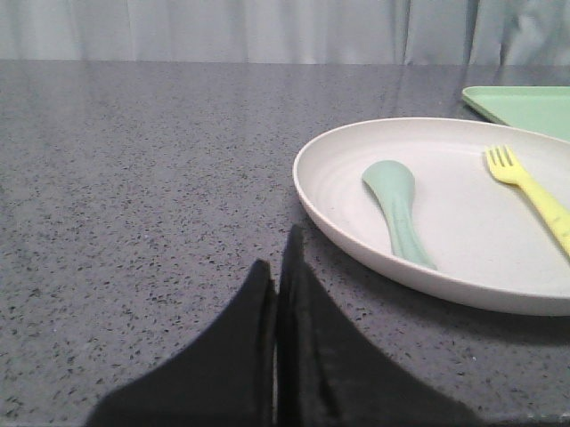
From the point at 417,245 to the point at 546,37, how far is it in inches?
25.73

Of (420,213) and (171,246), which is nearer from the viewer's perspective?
(171,246)

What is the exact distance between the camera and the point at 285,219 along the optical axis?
0.285 m

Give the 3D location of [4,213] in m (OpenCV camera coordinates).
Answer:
(-0.183, 0.013, 0.287)

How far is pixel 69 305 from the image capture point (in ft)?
0.692

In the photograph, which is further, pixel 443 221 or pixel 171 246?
pixel 443 221

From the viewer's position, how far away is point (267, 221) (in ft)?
0.924

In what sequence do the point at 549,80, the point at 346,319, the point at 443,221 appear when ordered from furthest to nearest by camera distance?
the point at 549,80
the point at 443,221
the point at 346,319

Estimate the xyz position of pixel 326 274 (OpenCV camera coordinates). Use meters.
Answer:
(0.022, 0.044, 0.235)

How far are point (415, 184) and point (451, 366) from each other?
168 millimetres

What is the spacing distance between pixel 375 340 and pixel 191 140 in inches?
10.77

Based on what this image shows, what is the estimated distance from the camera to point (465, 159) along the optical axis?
0.361 meters

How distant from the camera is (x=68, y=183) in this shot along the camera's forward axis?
32.4 centimetres

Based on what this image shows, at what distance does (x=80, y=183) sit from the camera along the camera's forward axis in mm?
324

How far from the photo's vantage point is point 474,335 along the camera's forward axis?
19.7 cm

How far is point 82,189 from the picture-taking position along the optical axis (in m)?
0.317

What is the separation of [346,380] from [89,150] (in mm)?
368

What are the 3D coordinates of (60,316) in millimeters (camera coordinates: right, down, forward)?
(-105, 57, 204)

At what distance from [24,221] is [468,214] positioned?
28.7cm

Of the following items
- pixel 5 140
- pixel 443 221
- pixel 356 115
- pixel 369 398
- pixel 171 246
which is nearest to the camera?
pixel 369 398

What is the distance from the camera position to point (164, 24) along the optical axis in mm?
690

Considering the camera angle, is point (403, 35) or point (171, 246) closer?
point (171, 246)

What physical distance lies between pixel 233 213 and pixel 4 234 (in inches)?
5.39
